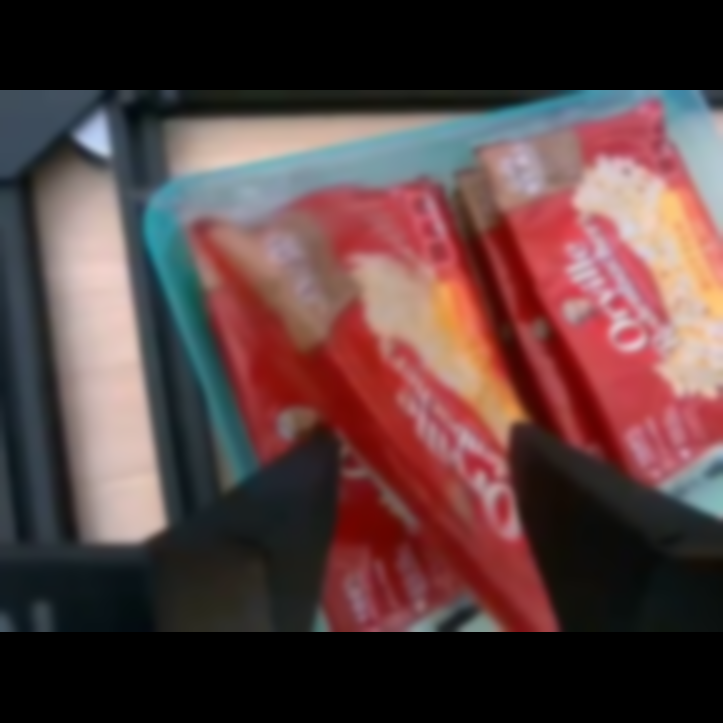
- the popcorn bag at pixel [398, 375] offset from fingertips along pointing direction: 5 cm
